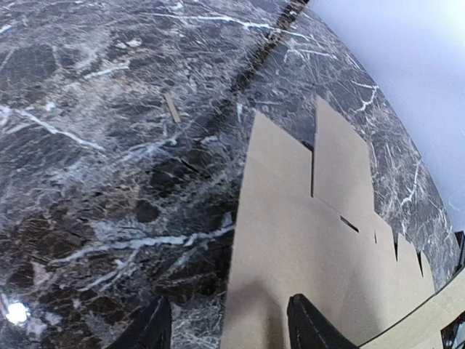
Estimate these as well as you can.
Q1. Moving from the small stick at pixel x=171, y=107 to the slit at pixel x=343, y=218, does the horizontal pixel coordinate increase?
Options: no | yes
A1. yes

Q2. Should I tell a person facing the camera to turn to their left from the slit at pixel x=343, y=218 to find the small stick at pixel x=171, y=107?
Options: no | yes
A2. no

